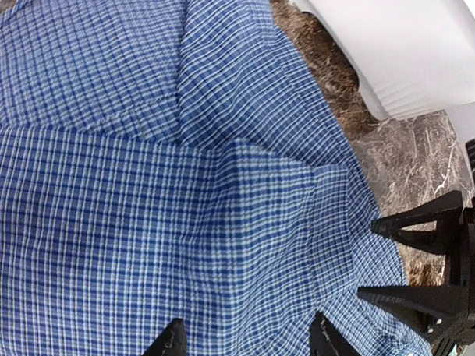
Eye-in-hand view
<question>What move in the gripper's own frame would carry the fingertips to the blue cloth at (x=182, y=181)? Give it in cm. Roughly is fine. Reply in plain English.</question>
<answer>The move is 4 centimeters to the left, 2 centimeters up and 10 centimeters forward.</answer>
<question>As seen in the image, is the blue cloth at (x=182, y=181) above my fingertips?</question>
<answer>Yes.</answer>
